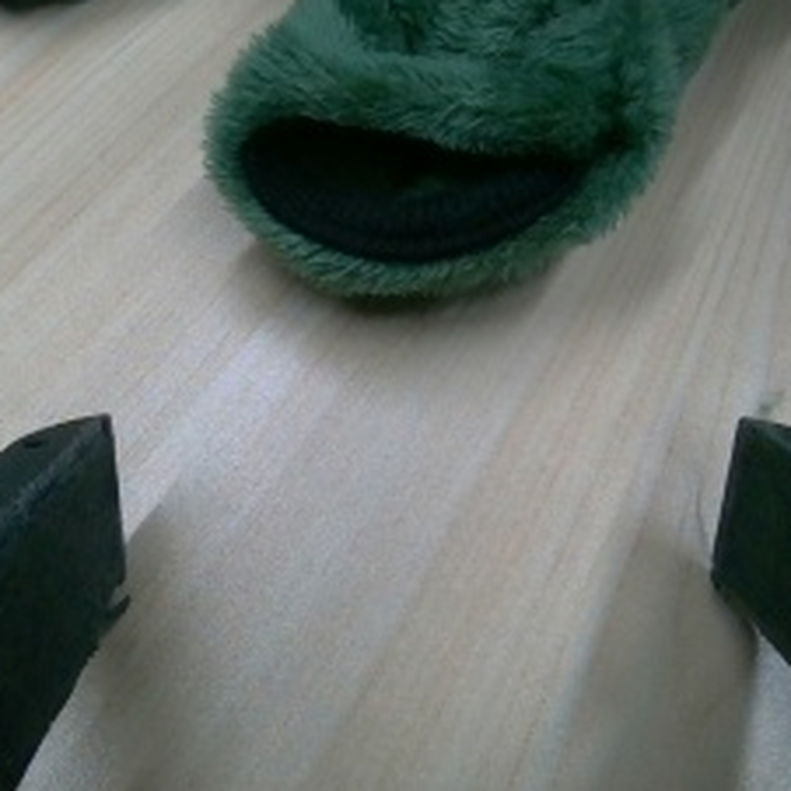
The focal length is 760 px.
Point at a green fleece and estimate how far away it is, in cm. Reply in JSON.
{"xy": [509, 89], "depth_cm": 10.1}
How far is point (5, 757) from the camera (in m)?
0.060
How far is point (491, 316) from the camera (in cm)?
12.3
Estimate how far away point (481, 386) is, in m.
0.117
